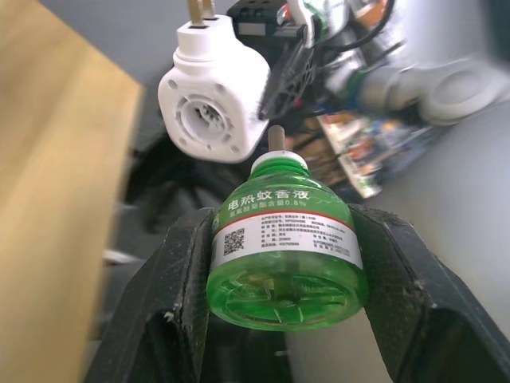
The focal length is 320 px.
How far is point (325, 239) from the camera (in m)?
0.070
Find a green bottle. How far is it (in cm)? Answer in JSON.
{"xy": [288, 273], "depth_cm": 6.7}
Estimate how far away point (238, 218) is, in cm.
7.7
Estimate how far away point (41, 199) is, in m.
0.305
